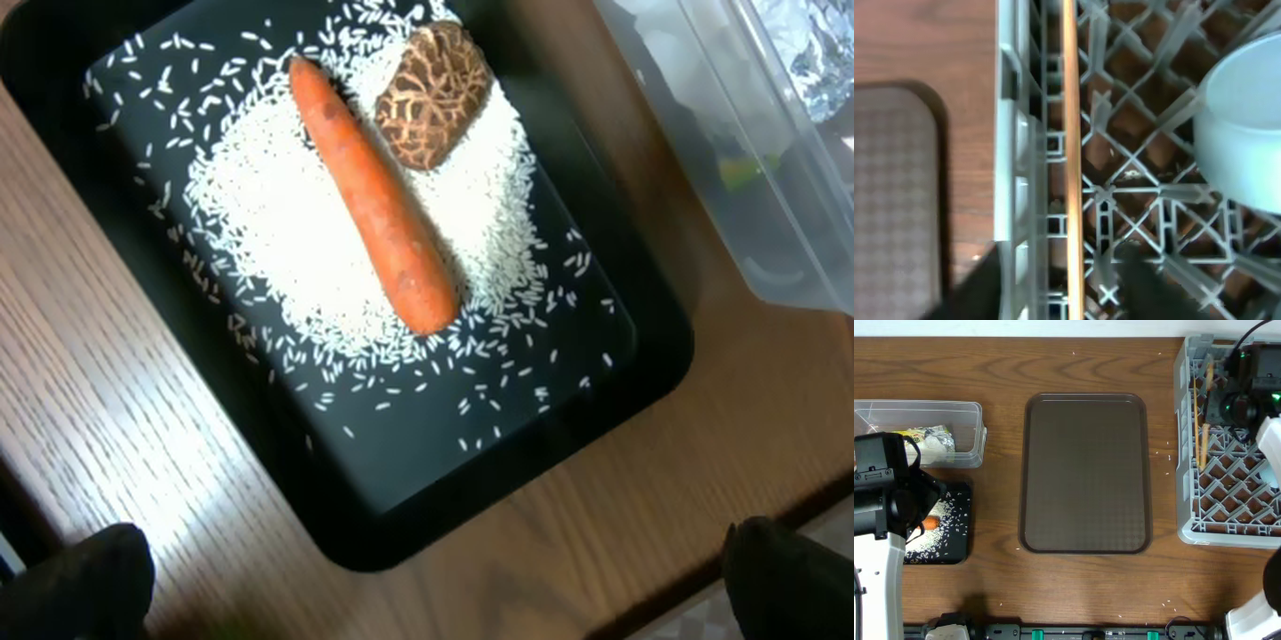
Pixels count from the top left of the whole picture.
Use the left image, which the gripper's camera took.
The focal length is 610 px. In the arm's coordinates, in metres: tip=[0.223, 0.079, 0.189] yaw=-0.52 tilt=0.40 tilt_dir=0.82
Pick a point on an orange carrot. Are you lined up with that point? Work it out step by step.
Orange carrot: pixel (376, 197)
Going straight down, the gripper lands at: (397, 381)
Gap right in the image ≈ -0.010 m
Gap up in the image ≈ 0.083 m
Image right, in the arm's axes = (cos(yaw), sin(yaw)) = (cos(-0.52), sin(-0.52)) = (0.868, -0.497)
Image up, in the arm's axes = (-sin(yaw), cos(yaw)) = (0.497, 0.868)
Move = gap right × image right + gap up × image up = -0.010 × (0.868, -0.497) + 0.083 × (0.497, 0.868) = (0.033, 0.077) m
Goal = tip + move = (0.223, 0.079) + (0.033, 0.077) = (0.256, 0.156) m
Distance to move = √(0.033² + 0.077²) = 0.084 m
Lined up (within 0.02 m)? 0.084 ≥ 0.02, so no
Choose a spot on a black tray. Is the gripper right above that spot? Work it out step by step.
Black tray: pixel (396, 497)
Going straight down, the gripper lands at: (397, 381)
Gap right in the image ≈ 0.001 m
Gap up in the image ≈ -0.057 m
Image right, in the arm's axes = (cos(yaw), sin(yaw)) = (cos(-0.52), sin(-0.52)) = (0.868, -0.497)
Image up, in the arm's axes = (-sin(yaw), cos(yaw)) = (0.497, 0.868)
Move = gap right × image right + gap up × image up = 0.001 × (0.868, -0.497) + (-0.057) × (0.497, 0.868) = (-0.027, -0.050) m
Goal = tip + move = (0.223, 0.079) + (-0.027, -0.050) = (0.196, 0.029) m
Distance to move = √((-0.027)² + (-0.050)²) = 0.057 m
Lined up (within 0.02 m)? 0.057 ≥ 0.02, so no
